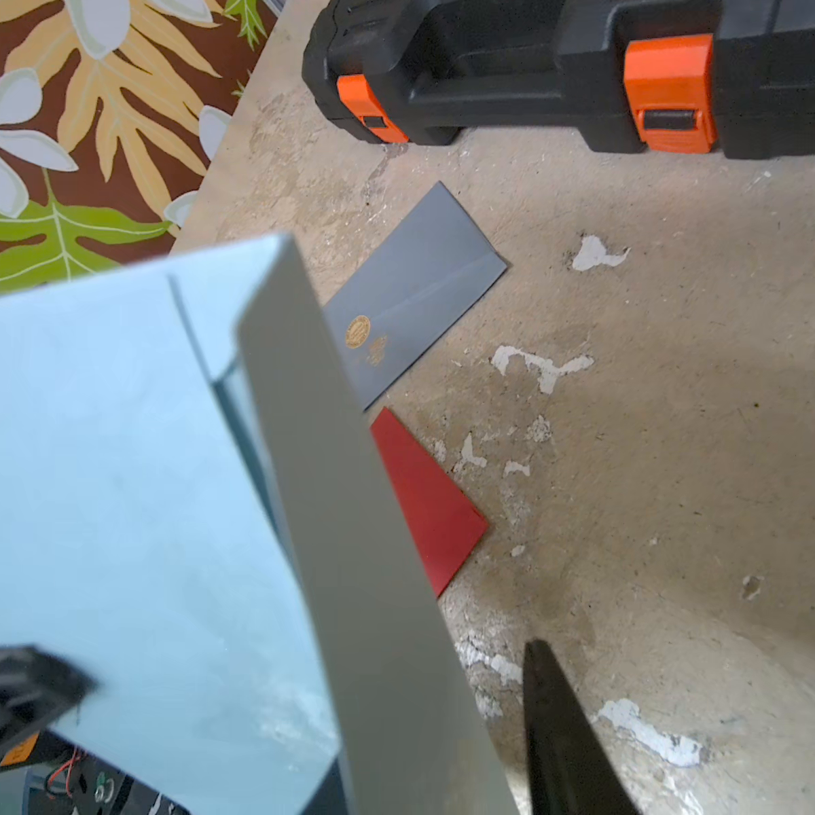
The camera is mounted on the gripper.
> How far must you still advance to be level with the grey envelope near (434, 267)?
Close to 26 cm.
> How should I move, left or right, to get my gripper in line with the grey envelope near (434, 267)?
Left for the grey envelope near (434, 267).
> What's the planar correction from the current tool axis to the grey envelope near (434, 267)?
You'd move 2 cm left and 3 cm up.
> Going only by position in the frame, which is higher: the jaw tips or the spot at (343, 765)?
The jaw tips are higher in the frame.
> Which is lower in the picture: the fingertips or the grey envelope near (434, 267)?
The fingertips are lower in the picture.
